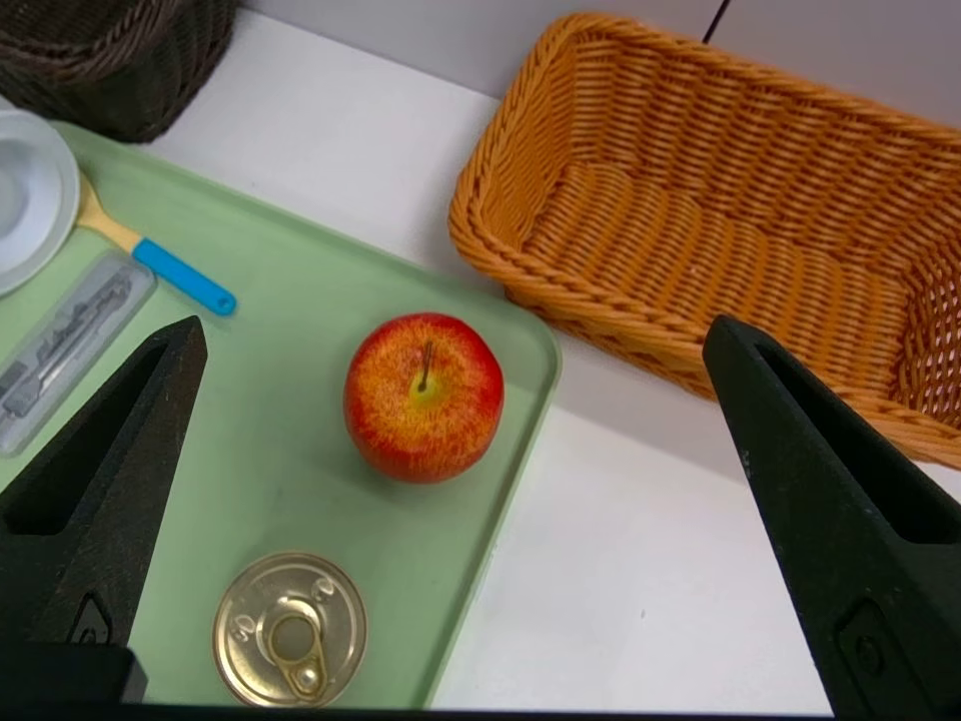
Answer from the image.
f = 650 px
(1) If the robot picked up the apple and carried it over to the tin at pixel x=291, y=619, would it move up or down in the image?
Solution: Down.
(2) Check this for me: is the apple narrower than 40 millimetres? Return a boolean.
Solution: False
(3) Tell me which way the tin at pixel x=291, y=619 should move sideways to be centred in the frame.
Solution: Right.
